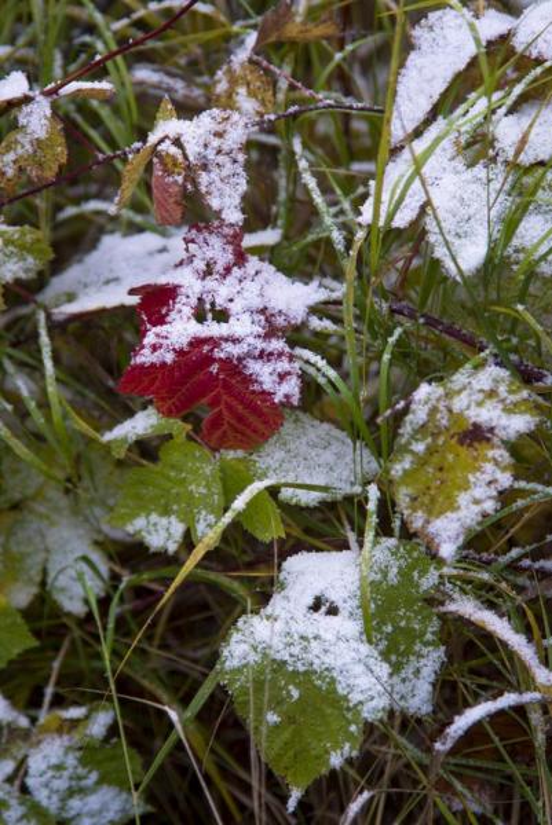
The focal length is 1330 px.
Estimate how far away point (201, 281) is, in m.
0.465
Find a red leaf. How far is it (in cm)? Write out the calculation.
Location: (220, 338)
Edges: (215, 223), (223, 446)
Size in pixels = sqrt((223 - 215)**2 + (446 - 223)**2) = 223 px
Real size ~ 7.6 cm
Distance from the camera = focal length * real size / size in pixels = 1330 * 7.6 / 223 = 45.3 cm
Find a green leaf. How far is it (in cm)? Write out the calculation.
Location: (307, 667)
Edges: (299, 788), (315, 554)
Size in pixels = sqrt((315 - 299)**2 + (788 - 554)**2) = 235 px
Real size ~ 7.5 cm
Distance from the camera = focal length * real size / size in pixels = 1330 * 7.5 / 235 = 42.4 cm
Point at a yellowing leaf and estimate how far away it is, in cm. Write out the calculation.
Location: (459, 453)
Edges: (421, 536), (496, 366)
Size in pixels = sqrt((496 - 421)**2 + (536 - 366)**2) = 186 px
Real size ~ 5.7 cm
Distance from the camera = focal length * real size / size in pixels = 1330 * 5.7 / 186 = 40.8 cm
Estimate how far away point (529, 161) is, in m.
0.459
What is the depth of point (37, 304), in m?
0.550
